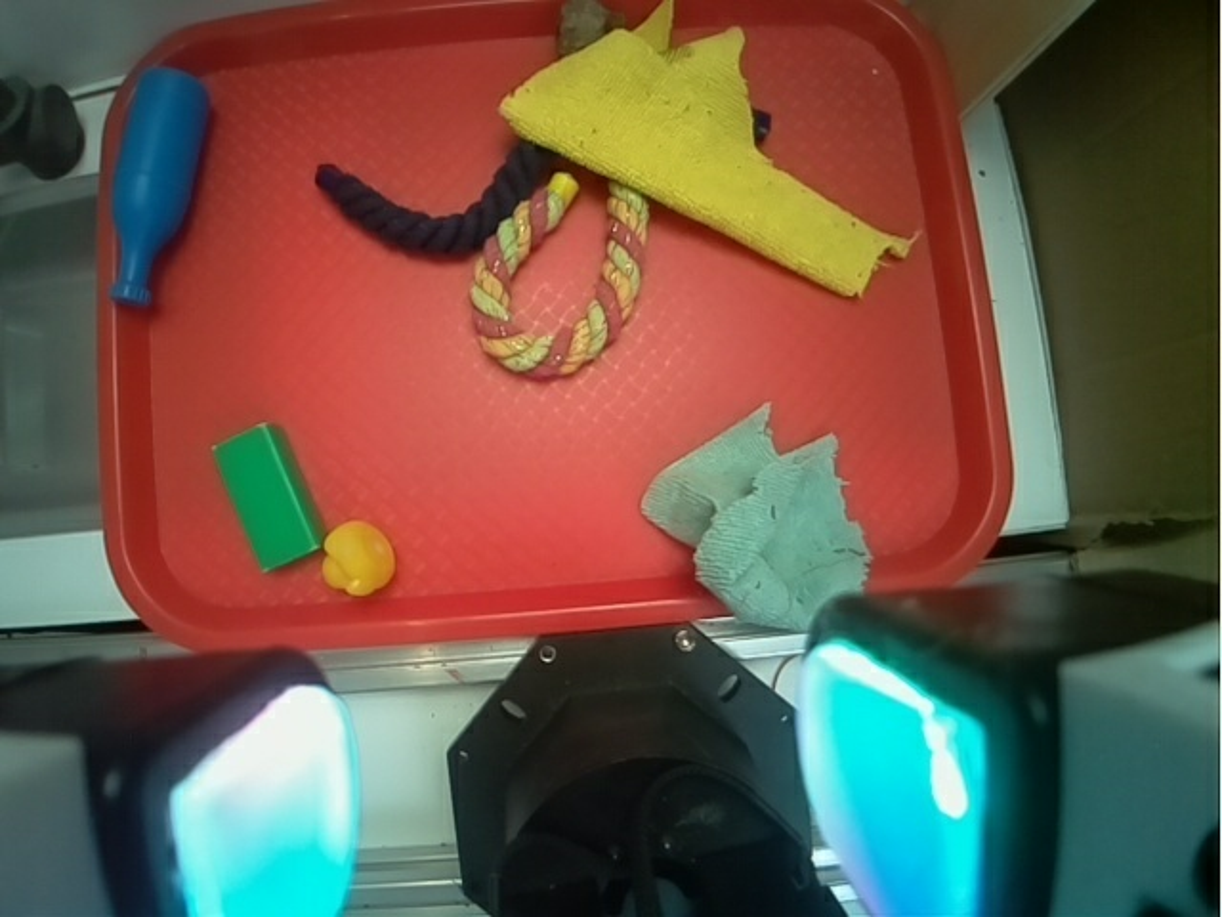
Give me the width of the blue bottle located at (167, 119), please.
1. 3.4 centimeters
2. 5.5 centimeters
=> 1.
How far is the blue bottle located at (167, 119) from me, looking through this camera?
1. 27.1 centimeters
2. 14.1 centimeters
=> 1.
